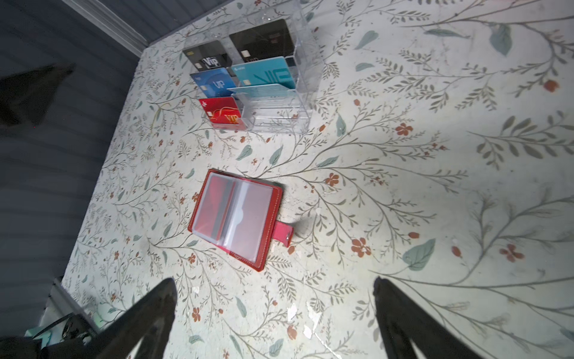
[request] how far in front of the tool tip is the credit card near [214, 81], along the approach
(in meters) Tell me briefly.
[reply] Approx. 0.285 m.
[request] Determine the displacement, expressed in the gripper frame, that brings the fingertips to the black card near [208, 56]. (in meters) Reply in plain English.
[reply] 0.098 m left, 0.100 m up and 0.283 m forward in the hand's frame.
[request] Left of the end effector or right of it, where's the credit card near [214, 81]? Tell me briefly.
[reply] Left, I think.
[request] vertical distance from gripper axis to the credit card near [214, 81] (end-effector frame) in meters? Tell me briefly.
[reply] Looks like 0.068 m up.
